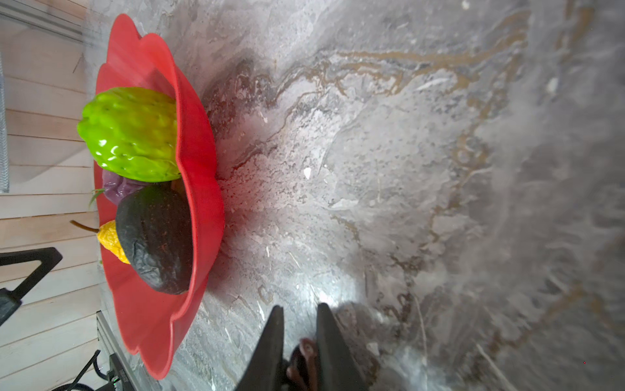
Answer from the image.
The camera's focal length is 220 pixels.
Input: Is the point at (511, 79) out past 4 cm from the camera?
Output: Yes
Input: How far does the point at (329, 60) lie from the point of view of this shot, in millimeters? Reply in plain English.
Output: The point at (329, 60) sits 110 mm from the camera.
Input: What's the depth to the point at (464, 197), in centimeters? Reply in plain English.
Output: The camera sees the point at (464, 197) at a depth of 7.8 cm.
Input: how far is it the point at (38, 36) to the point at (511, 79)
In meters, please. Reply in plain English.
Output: The straight-line distance between the point at (38, 36) and the point at (511, 79) is 0.929 m.
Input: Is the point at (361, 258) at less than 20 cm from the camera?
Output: Yes
